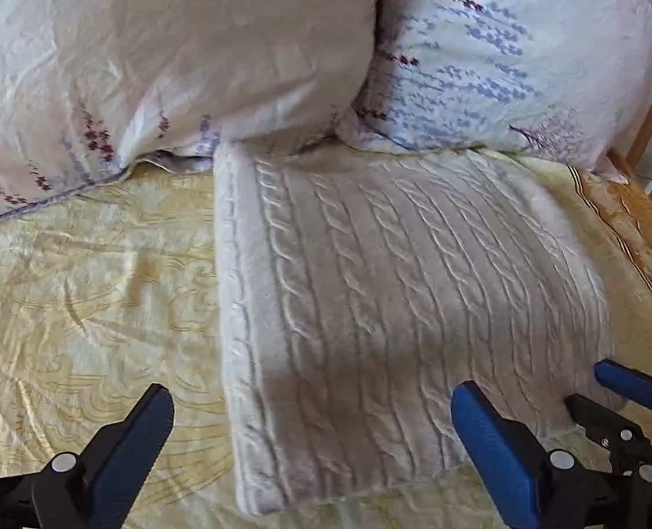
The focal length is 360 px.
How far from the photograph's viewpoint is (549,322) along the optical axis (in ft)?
0.548

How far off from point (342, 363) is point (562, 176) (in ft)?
1.327

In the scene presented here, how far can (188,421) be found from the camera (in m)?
0.156

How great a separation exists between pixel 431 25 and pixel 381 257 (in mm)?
247

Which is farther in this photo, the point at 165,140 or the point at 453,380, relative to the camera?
the point at 165,140

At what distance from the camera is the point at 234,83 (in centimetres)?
23.4

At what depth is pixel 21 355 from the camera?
159mm

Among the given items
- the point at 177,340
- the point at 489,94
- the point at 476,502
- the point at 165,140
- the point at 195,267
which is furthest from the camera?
the point at 489,94

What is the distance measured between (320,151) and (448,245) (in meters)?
0.192

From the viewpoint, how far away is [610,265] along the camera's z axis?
0.281 metres

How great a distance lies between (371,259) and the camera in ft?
0.556

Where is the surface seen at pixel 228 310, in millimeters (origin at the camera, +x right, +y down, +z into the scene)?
(-42, 20, 150)

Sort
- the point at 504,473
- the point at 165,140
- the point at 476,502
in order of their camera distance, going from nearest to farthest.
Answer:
the point at 504,473
the point at 476,502
the point at 165,140

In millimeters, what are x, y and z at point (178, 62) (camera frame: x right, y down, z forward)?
(-100, -143, 204)

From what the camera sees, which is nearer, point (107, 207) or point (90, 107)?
point (90, 107)

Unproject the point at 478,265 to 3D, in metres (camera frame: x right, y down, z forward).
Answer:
(0.081, 0.000, 0.178)

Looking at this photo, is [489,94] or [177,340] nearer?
[177,340]

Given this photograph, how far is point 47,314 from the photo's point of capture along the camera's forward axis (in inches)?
7.23

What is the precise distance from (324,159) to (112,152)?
0.619 feet

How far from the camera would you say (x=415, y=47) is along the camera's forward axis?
28.4 centimetres

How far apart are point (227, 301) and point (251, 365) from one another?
3.4cm

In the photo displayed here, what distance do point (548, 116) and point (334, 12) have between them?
0.255 meters

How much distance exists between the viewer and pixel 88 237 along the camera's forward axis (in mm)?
233
